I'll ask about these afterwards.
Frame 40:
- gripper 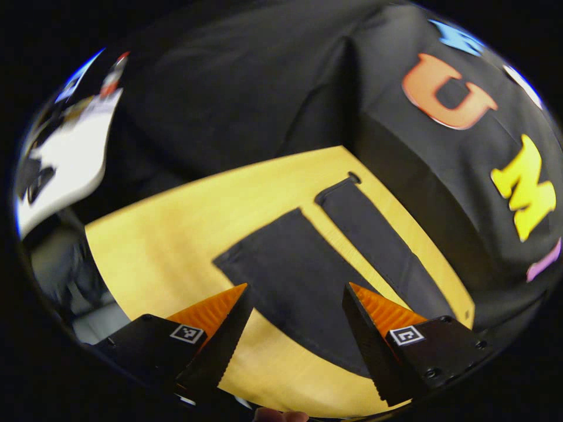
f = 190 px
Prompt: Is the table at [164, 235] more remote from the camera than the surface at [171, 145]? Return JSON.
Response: {"estimate": false}

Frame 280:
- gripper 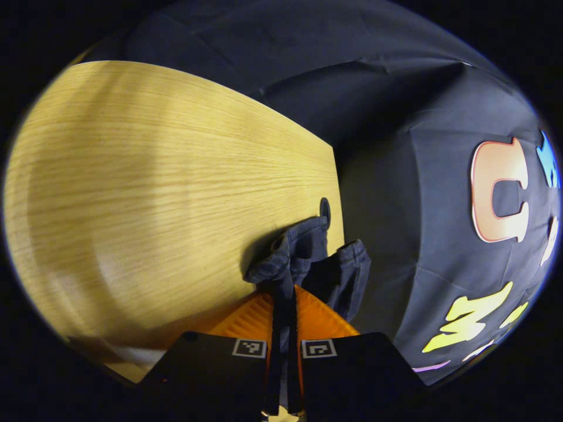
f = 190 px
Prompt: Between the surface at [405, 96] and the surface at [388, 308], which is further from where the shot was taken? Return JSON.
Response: {"estimate": "surface at [388, 308]"}

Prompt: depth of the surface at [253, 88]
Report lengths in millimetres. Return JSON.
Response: {"estimate_mm": 373}

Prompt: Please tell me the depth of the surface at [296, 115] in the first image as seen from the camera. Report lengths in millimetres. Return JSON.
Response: {"estimate_mm": 637}

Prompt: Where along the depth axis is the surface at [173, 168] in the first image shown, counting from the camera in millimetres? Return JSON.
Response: {"estimate_mm": 636}

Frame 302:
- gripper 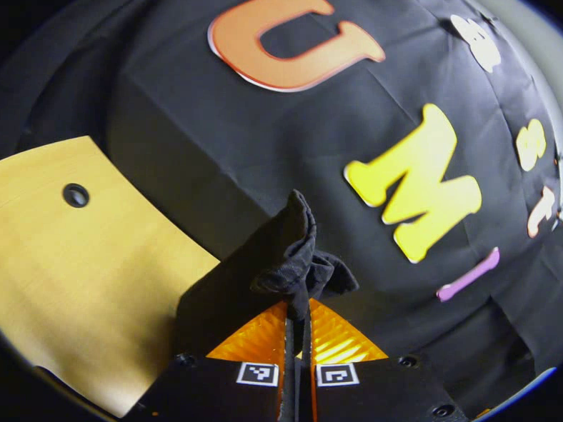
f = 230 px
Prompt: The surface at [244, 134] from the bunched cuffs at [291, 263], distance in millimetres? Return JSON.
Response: {"estimate_mm": 320}

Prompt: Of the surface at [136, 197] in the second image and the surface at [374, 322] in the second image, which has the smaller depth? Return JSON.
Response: {"estimate": "surface at [136, 197] in the second image"}

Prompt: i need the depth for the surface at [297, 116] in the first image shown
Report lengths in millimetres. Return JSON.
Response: {"estimate_mm": 640}

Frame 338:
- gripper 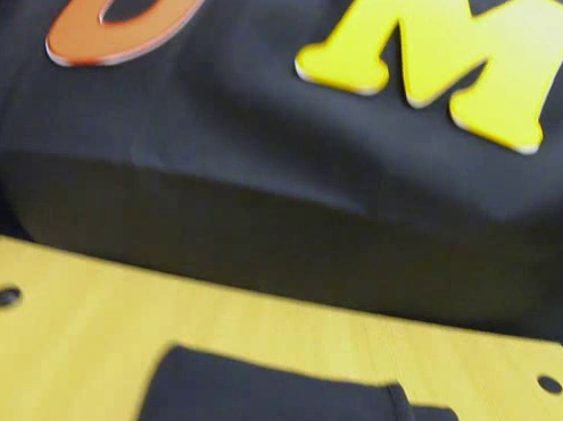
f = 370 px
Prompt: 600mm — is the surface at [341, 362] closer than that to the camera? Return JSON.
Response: {"estimate": true}

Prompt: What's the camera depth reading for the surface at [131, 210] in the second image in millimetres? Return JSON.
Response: {"estimate_mm": 67}

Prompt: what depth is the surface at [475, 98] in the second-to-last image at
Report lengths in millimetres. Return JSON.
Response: {"estimate_mm": 334}

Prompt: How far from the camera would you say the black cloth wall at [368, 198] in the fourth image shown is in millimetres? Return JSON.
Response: {"estimate_mm": 440}

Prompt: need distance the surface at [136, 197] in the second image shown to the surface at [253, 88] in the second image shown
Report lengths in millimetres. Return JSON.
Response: {"estimate_mm": 455}

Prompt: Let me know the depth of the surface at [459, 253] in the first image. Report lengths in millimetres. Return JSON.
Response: {"estimate_mm": 453}

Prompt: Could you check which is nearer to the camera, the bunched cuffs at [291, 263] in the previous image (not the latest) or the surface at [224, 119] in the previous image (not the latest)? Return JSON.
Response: {"estimate": "bunched cuffs at [291, 263] in the previous image (not the latest)"}

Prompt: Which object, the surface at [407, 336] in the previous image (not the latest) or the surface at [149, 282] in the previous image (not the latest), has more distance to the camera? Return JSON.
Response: {"estimate": "surface at [407, 336] in the previous image (not the latest)"}

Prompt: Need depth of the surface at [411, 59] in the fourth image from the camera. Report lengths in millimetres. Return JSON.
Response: {"estimate_mm": 383}

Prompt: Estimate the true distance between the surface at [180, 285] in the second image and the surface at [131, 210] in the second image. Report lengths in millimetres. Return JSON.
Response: {"estimate_mm": 51}

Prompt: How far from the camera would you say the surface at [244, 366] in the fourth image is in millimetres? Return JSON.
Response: {"estimate_mm": 367}

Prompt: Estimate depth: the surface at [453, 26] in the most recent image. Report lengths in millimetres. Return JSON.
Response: {"estimate_mm": 362}

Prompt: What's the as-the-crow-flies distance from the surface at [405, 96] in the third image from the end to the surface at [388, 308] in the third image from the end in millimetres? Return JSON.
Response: {"estimate_mm": 574}

